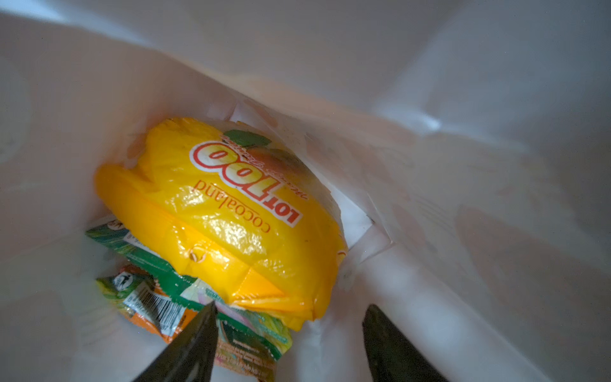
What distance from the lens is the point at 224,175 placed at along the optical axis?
9.9 cm

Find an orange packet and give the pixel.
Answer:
(158,311)

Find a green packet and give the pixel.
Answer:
(145, 258)

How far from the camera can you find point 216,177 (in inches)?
3.88

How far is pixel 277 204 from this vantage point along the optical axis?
0.314ft

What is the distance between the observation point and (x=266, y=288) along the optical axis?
0.283 ft

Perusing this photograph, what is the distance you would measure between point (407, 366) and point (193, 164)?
0.350 feet

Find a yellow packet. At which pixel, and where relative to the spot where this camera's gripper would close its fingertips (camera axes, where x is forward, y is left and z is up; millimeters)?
(231, 204), offset (-1, 26, 45)

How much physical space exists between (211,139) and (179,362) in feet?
0.28

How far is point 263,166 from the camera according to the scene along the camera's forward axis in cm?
10.8

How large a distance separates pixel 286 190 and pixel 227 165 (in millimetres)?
30

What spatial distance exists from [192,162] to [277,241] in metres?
0.05

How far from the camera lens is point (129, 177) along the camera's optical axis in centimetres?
10.3

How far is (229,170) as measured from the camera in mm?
101

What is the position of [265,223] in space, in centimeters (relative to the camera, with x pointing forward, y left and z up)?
(9.1, 1.1, -1.3)

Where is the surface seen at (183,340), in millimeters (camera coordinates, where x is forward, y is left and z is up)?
(70, 36, -46)

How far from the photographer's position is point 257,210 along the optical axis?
0.09 meters
